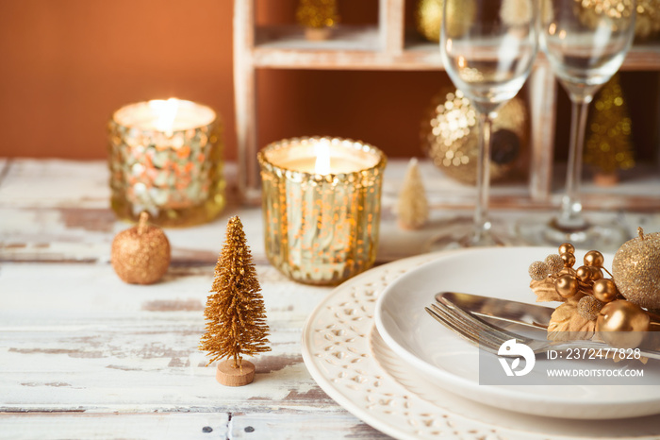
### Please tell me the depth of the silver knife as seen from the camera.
67.7 cm

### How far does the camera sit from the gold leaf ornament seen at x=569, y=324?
63.5 cm

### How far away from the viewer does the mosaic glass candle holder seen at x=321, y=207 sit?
74.7 cm

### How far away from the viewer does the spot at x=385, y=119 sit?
103.9 cm

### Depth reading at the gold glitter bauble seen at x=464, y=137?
91.4 cm

